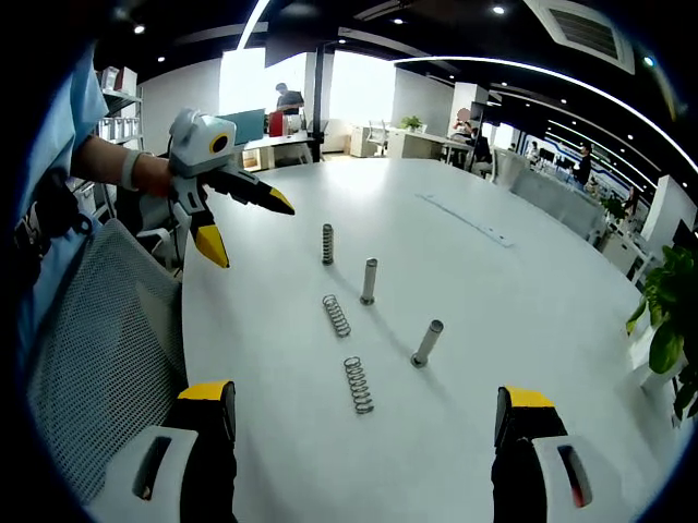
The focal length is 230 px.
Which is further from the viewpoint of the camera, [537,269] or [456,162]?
[456,162]

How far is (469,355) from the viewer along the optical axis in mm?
220

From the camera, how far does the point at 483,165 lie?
9.108 feet

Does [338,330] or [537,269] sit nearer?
[338,330]

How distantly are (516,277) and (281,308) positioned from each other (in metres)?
0.372

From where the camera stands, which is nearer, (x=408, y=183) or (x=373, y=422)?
(x=373, y=422)

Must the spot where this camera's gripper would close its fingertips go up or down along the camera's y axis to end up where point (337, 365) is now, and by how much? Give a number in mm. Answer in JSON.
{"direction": "down", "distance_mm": 21}

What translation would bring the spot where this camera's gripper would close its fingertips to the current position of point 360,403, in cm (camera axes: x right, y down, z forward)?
(-0.2, 4.5, 4.9)

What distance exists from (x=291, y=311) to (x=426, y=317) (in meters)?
0.156

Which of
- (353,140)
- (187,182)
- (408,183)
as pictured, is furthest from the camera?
(353,140)

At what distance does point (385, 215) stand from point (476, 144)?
346.2 cm

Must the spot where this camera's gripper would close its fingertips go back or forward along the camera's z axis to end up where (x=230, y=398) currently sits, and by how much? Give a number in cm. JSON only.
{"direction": "back", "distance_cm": 4.0}

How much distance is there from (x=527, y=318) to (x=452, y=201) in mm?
421

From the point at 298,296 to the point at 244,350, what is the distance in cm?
9.2

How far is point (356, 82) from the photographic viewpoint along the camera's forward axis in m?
3.267

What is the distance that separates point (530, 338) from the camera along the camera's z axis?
23.6 cm

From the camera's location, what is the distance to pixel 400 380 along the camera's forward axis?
0.647 ft

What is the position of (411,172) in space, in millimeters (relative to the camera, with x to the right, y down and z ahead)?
(197, -389, 785)

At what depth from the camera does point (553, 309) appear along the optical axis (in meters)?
0.278

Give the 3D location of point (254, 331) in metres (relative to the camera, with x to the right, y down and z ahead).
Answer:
(-0.111, 0.058, 0.224)

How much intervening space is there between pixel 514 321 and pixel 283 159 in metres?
3.026

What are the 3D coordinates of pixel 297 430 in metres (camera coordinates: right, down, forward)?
(-0.050, 0.125, 0.153)

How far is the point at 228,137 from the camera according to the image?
205 millimetres

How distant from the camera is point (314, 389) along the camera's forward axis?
0.185m

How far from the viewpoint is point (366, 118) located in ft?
12.642

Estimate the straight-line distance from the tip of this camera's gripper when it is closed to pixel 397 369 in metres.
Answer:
0.091

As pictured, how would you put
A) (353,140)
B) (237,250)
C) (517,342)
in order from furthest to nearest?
(353,140) → (237,250) → (517,342)
